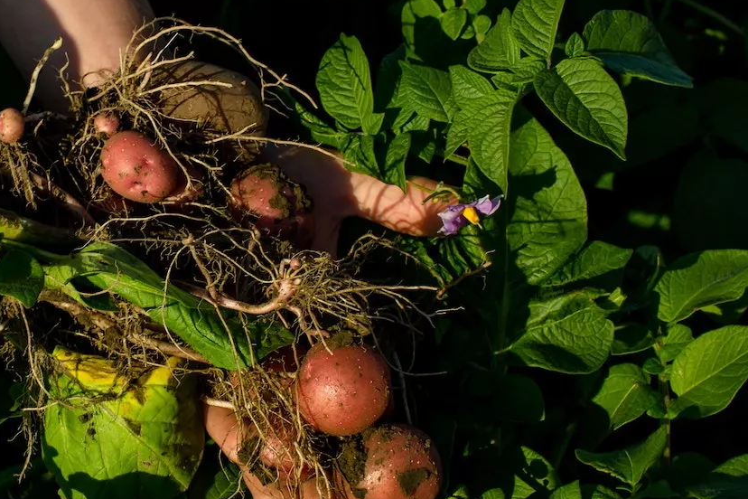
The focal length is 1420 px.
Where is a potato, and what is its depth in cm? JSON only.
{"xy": [388, 475], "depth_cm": 61.7}
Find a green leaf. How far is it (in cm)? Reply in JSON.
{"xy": [540, 202], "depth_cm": 64.2}
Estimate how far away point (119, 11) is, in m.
0.711
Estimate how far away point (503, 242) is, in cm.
64.5
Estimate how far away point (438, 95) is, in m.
0.656
